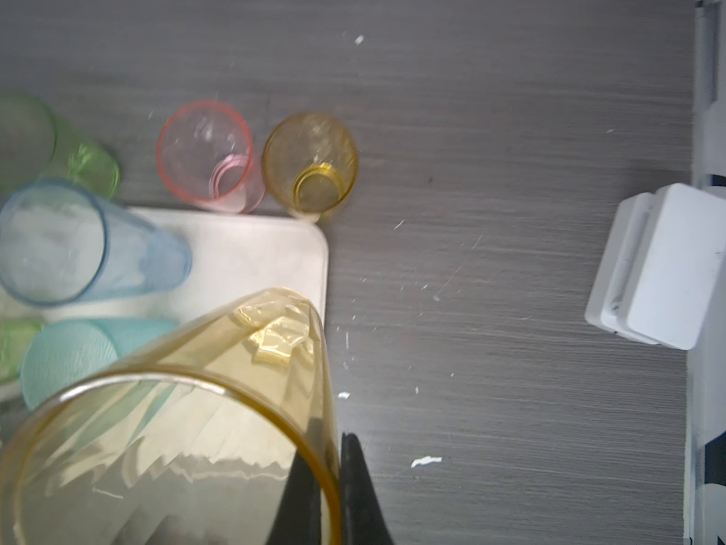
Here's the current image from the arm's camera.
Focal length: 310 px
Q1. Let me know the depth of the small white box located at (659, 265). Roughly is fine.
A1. About 31 centimeters.

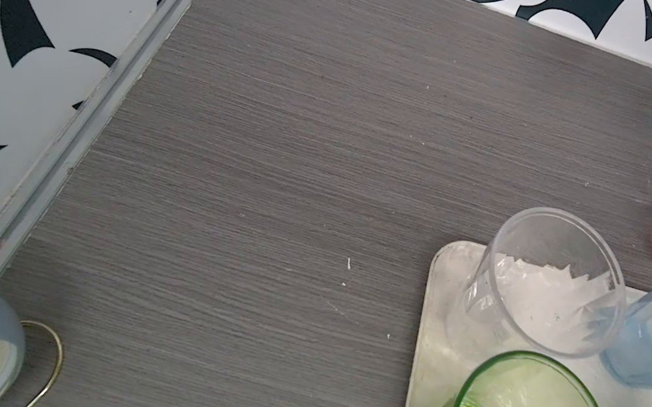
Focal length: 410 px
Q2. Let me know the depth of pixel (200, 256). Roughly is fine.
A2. About 36 centimeters.

